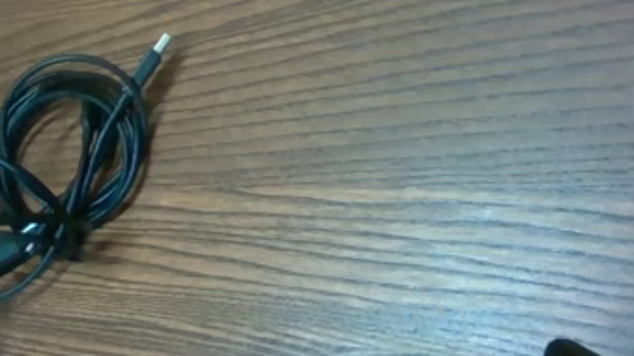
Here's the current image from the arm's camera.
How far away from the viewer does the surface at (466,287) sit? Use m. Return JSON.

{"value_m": 0.271}

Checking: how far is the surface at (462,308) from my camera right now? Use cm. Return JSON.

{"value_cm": 26.9}

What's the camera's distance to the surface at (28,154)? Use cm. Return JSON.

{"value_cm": 36.3}

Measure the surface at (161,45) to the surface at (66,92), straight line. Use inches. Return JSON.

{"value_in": 2.7}

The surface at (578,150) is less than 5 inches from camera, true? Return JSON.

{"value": false}

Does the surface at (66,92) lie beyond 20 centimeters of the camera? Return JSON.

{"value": true}

